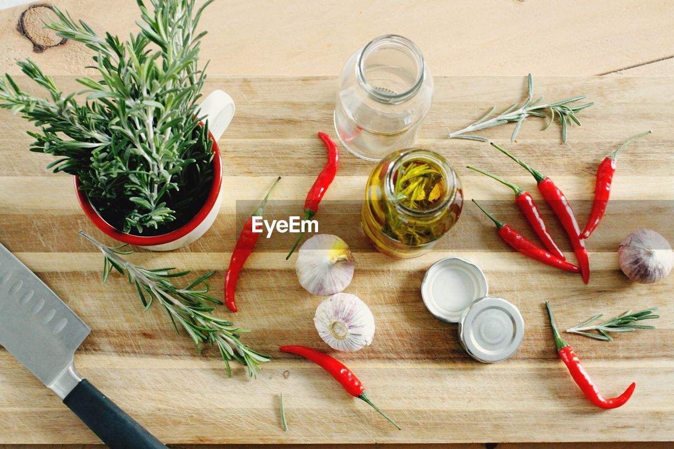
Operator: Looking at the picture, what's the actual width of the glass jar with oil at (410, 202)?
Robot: 62 mm
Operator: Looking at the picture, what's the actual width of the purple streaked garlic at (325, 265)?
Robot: 42 mm
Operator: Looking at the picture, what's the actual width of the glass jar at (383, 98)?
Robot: 64 mm
